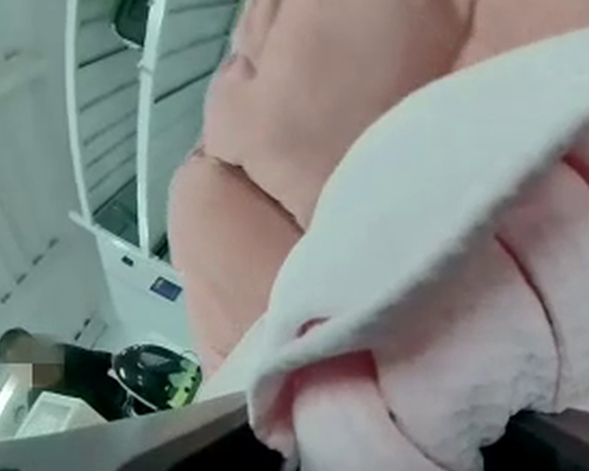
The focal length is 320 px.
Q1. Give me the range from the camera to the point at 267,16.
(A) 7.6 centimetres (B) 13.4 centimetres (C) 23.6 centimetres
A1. (C) 23.6 centimetres

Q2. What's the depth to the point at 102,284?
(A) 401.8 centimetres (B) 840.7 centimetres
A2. (A) 401.8 centimetres

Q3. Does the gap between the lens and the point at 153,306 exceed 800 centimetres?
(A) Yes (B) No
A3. (B) No

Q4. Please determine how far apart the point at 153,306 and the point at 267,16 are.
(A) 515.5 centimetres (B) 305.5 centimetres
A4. (A) 515.5 centimetres

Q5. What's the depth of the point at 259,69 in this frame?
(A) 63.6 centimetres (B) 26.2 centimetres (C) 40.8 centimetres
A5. (B) 26.2 centimetres

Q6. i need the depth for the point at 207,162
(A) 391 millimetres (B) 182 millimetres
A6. (A) 391 millimetres

